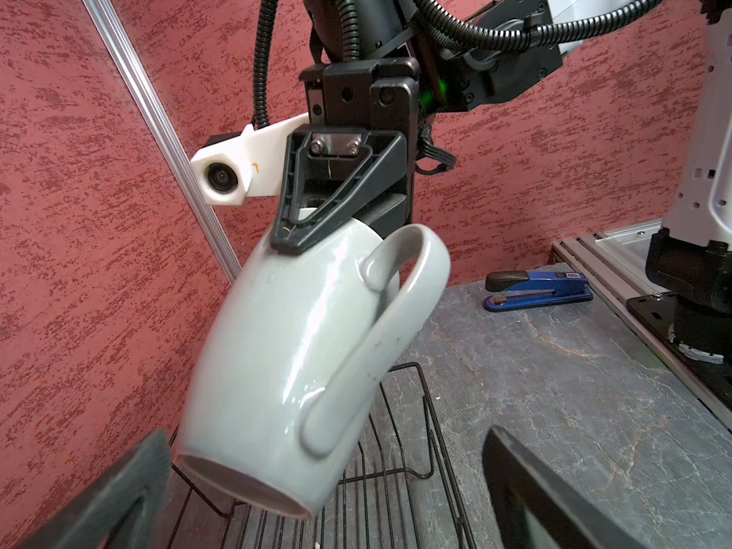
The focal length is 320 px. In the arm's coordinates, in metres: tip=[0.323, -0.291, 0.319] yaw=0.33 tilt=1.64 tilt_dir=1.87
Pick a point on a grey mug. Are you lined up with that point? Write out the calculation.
Grey mug: at (301, 356)
Going straight down, the gripper lands at: (325, 443)
Error right in the image ≈ 0.000 m
Error up in the image ≈ 0.018 m
Image right, in the arm's axes = (cos(yaw), sin(yaw)) = (cos(0.33), sin(0.33)) = (0.946, 0.324)
Image up, in the arm's axes = (-sin(yaw), cos(yaw)) = (-0.324, 0.946)
Move = error right × image right + error up × image up = 0.000 × (0.946, 0.324) + 0.018 × (-0.324, 0.946) = (-0.006, 0.017) m
New position = tip + move = (0.323, -0.291) + (-0.006, 0.017) = (0.317, -0.274) m
Distance to move = √((-0.006)² + 0.017²) = 0.018 m
Lined up (within 0.02 m)? 0.018 < 0.02, so yes
